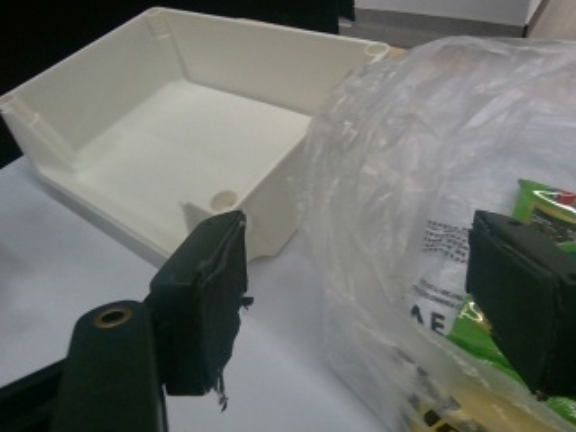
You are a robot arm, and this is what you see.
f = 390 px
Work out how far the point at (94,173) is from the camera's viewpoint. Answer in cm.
40.2 cm, roughly.
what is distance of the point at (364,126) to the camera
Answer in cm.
Its depth is about 21.1 cm.
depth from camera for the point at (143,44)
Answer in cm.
Maybe 44.4 cm.
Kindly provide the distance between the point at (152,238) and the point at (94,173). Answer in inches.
That's roughly 6.0 in.
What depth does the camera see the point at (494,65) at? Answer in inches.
Estimated at 8.3 in.
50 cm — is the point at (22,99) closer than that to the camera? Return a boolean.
true
